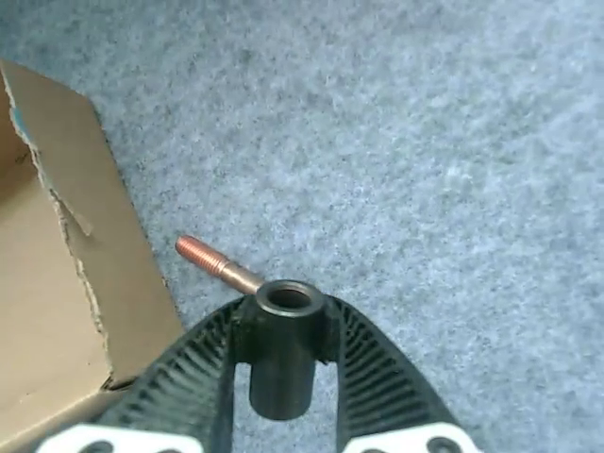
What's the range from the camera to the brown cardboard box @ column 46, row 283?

22.5cm

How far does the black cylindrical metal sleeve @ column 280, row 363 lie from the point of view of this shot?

11.2cm

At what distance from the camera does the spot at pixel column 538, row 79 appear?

15.3cm

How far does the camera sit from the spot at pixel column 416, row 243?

16.2cm

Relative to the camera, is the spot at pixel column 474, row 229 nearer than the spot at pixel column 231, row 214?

yes

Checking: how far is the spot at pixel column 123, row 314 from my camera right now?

17.2cm

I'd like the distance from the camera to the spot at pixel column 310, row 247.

17.7cm

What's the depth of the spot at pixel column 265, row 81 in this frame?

19.2cm

